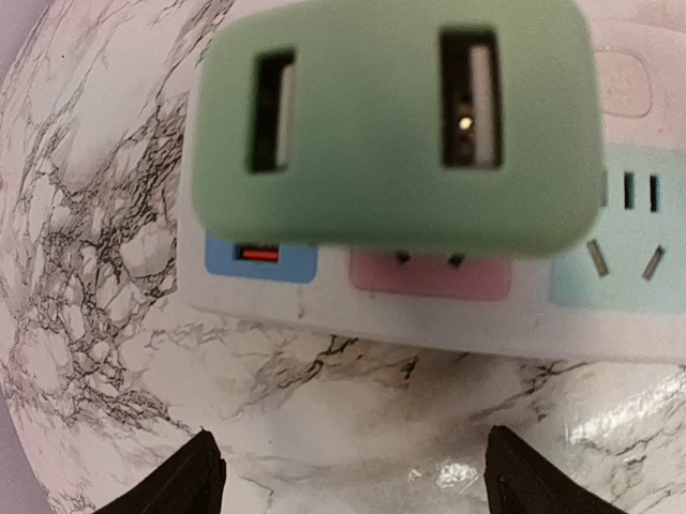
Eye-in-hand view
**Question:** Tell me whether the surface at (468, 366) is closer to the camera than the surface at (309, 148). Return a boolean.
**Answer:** False

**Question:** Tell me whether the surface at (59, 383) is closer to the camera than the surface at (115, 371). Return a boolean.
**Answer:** False

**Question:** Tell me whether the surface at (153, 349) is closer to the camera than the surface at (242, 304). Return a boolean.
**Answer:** False

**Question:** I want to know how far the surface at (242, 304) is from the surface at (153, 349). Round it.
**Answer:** 0.09 m.

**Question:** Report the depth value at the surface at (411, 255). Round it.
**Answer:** 0.07 m.

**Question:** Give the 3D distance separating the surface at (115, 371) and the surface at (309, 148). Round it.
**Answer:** 0.19 m.

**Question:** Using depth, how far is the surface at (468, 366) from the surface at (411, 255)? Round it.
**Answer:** 0.05 m.

